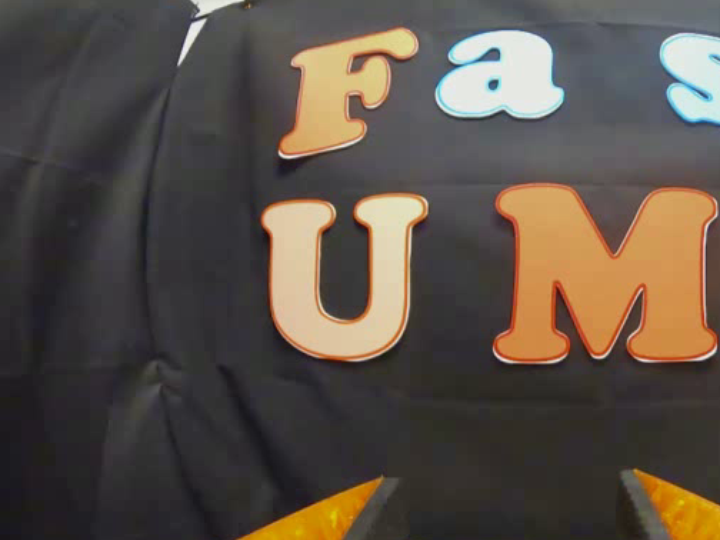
[request] What's the z-distance of the spot at (645,103) from the camera?
[reply] 22.7 in
[request] Nearer to camera: the spot at (387,103), or the spot at (613,416)?
[reply] the spot at (613,416)
[request] Tell me if the spot at (495,437) is nearer to the camera than 10 in. (Y/N)
[reply] N
[request] Camera-to-spot at (416,260) range?
[reply] 27.3 in
[request] Work out how far the spot at (715,495) is from the camera's viewpoint.
[reply] 19.1 in
[request] Not the pixel distance, the real one: how far is the spot at (416,260) from the spot at (387,103)?
[reply] 12.6 in
[request] I'd like the distance from the camera to the spot at (510,27).
[reply] 27.3 in
